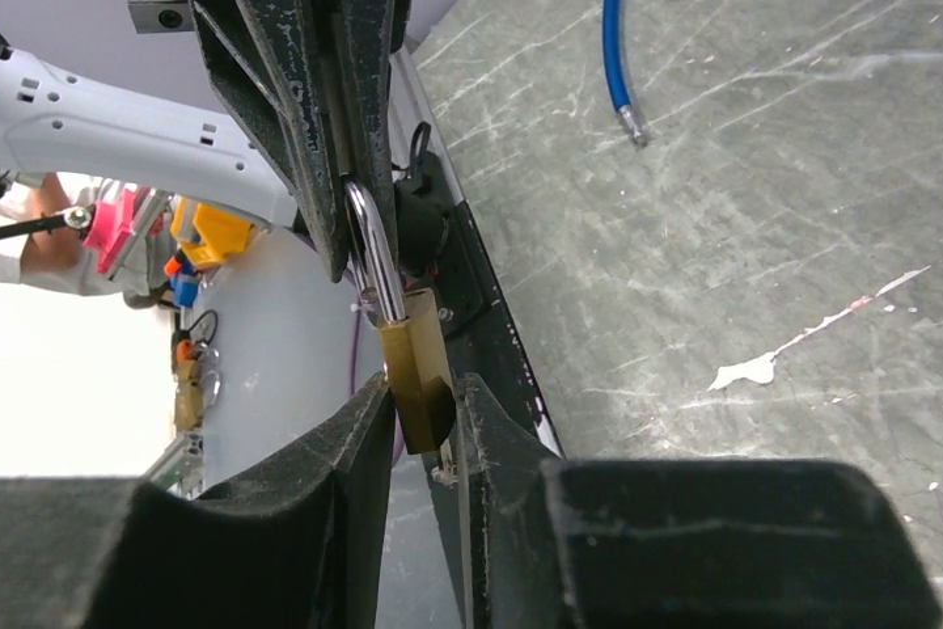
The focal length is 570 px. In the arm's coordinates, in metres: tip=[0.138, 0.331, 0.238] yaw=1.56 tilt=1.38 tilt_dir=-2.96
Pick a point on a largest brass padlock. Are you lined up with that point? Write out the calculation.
Largest brass padlock: at (413, 346)
Where the gripper would land if lowered vertically: (742, 477)
Gap right in the image: about 0.017 m (measured parallel to the ground, though from here the point appears left of the landing spot)
Gap up in the image: about 0.000 m
Image right, in the arm's axes = (cos(yaw), sin(yaw)) = (cos(1.56), sin(1.56)) = (0.011, 1.000)
Image up, in the arm's axes = (-sin(yaw), cos(yaw)) = (-1.000, 0.011)
Move = gap right * image right + gap up * image up = 0.017 * (0.011, 1.000) + 0.000 * (-1.000, 0.011) = (0.000, 0.017) m
Goal = tip + move = (0.138, 0.331) + (0.000, 0.017) = (0.138, 0.348) m
Length of the move = sqrt(0.000^2 + 0.017^2) = 0.017 m
Lined up (within 0.02 m)? 0.017 < 0.02, so yes
